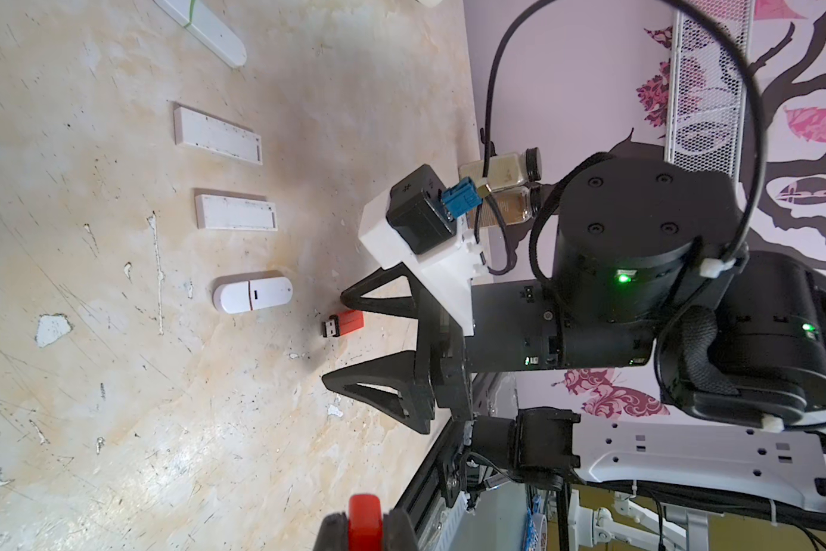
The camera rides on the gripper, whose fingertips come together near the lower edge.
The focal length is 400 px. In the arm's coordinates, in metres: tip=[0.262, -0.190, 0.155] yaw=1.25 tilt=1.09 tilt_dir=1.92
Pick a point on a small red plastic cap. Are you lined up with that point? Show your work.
Small red plastic cap: pixel (363, 511)
Where the gripper would land if lowered vertically: (86, 459)
Error right in the image ~ -0.006 m (measured parallel to the ground, though from here the point appears right of the landing spot)
Error up in the image ~ 0.008 m (measured parallel to the ground, though from here the point appears below the landing spot)
Image right, in the arm's axes = (cos(yaw), sin(yaw)) = (cos(1.25), sin(1.25)) = (0.315, 0.949)
Image up, in the arm's axes = (-sin(yaw), cos(yaw)) = (-0.949, 0.315)
Move = error right * image right + error up * image up = -0.006 * (0.315, 0.949) + 0.008 * (-0.949, 0.315) = (-0.009, -0.003) m
New position = tip + move = (0.262, -0.190) + (-0.009, -0.003) = (0.253, -0.193) m
Length of the move = sqrt((-0.009)**2 + (-0.003)**2) = 0.009 m
Lined up (within 0.02 m)? 0.009 < 0.02, so yes
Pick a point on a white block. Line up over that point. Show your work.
White block: pixel (201, 131)
Where the gripper would land if lowered vertically: (86, 459)
Error right in the image ~ 0.040 m
Error up in the image ~ 0.156 m
Image right, in the arm's axes = (cos(yaw), sin(yaw)) = (cos(1.25), sin(1.25)) = (0.315, 0.949)
Image up, in the arm's axes = (-sin(yaw), cos(yaw)) = (-0.949, 0.315)
Move = error right * image right + error up * image up = 0.040 * (0.315, 0.949) + 0.156 * (-0.949, 0.315) = (-0.135, 0.087) m
New position = tip + move = (0.262, -0.190) + (-0.135, 0.087) = (0.127, -0.103) m
Length of the move = sqrt((-0.135)**2 + 0.087**2) = 0.161 m
Lined up to begin with (within 0.02 m)? 0.161 >= 0.02, so no
